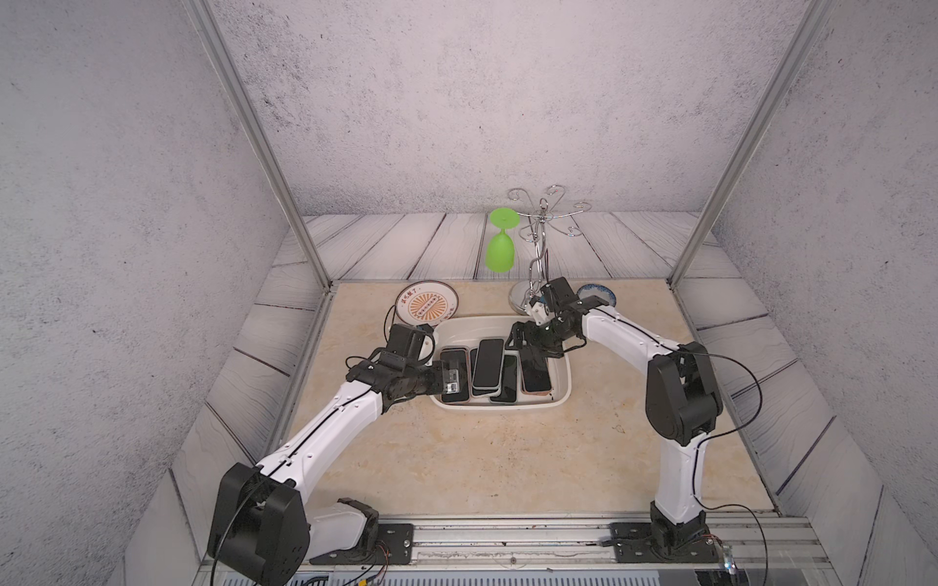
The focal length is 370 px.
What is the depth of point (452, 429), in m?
0.91
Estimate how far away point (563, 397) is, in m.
0.88
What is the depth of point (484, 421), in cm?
92.3
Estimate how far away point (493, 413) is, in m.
0.93
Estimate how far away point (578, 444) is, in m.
0.89
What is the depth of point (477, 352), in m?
1.01
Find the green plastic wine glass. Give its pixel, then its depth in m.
(500, 257), 0.997 m
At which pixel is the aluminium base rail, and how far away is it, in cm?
(543, 543), 76.1 cm
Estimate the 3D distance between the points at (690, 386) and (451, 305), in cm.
73.4
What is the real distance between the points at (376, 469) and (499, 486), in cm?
28.3
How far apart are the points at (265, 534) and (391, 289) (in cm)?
89.1
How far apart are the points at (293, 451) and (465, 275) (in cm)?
87.5
